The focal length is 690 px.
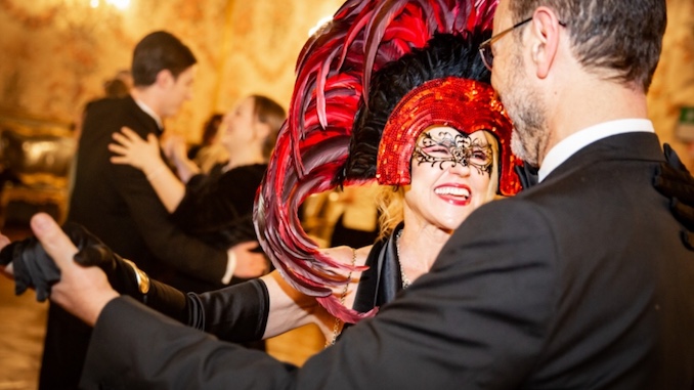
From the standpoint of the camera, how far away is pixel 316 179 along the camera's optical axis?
7.50 feet

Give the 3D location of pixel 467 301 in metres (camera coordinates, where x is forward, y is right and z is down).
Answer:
(1.19, 0.21, 0.18)

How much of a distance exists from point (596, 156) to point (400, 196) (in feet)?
3.85

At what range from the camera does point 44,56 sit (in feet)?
28.7

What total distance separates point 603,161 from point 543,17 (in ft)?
1.08

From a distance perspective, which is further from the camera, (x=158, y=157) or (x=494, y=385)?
(x=158, y=157)

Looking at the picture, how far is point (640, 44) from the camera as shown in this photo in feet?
4.57

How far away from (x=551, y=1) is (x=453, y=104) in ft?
2.54

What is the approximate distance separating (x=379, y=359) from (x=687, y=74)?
7239 millimetres

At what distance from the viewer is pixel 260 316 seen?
2162 millimetres

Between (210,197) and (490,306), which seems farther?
(210,197)

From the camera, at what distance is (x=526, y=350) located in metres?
1.17

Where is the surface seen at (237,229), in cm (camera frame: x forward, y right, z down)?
(351, -56, 18)

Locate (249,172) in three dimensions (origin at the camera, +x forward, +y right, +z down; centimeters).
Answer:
(354, -50, -12)

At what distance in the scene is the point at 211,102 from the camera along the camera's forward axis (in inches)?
416

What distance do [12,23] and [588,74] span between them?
8.59 m

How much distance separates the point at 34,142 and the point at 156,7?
245 cm

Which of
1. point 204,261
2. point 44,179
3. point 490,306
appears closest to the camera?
point 490,306

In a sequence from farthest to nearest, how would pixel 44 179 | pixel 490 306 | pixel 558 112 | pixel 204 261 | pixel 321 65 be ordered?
pixel 44 179 → pixel 204 261 → pixel 321 65 → pixel 558 112 → pixel 490 306

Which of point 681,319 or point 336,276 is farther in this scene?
point 336,276

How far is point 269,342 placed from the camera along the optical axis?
632cm

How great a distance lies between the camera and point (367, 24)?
6.61 ft

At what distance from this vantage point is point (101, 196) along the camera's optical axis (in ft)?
11.4
